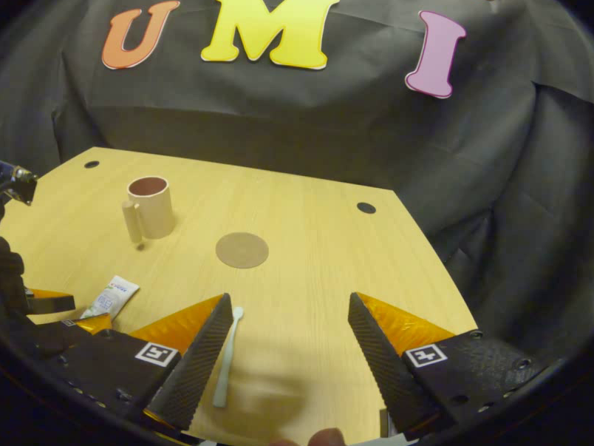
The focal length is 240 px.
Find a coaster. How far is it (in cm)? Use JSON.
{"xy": [241, 249], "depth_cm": 39.6}
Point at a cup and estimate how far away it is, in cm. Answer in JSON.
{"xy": [149, 206], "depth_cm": 33.4}
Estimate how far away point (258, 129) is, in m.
0.627
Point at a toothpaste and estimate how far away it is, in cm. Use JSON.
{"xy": [111, 296], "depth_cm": 23.2}
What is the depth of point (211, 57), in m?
0.528
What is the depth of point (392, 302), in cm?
32.7
